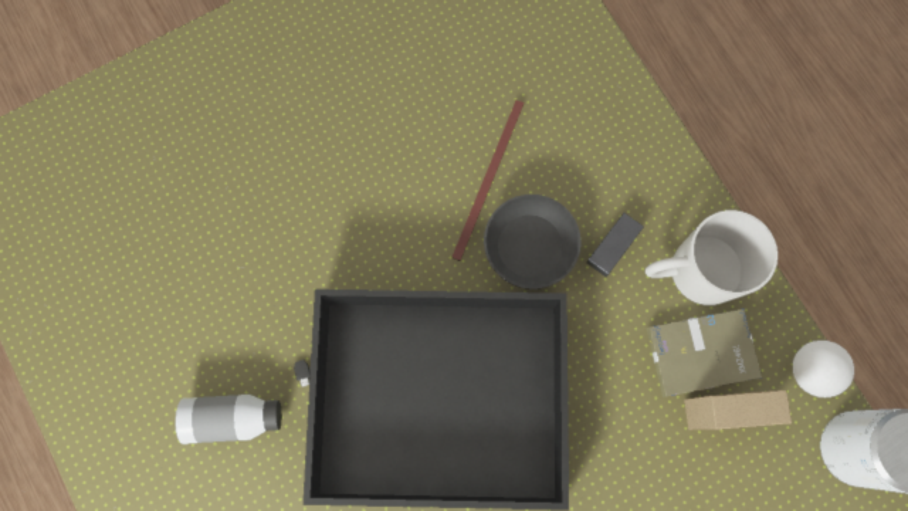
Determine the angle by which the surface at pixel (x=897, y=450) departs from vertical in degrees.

Roughly 90 degrees

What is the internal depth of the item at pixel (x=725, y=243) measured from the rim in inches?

Roughly 3.3 in

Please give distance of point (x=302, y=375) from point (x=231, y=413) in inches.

Roughly 3.2 in

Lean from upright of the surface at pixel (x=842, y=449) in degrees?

Roughly 0 degrees

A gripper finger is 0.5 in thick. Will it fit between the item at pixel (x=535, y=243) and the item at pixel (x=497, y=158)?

Yes

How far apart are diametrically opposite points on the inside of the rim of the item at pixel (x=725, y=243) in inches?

Roughly 3.1 in

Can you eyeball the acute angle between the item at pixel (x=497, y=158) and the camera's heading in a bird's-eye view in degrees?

Roughly 22 degrees

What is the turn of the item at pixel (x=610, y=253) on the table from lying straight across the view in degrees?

Roughly 52 degrees

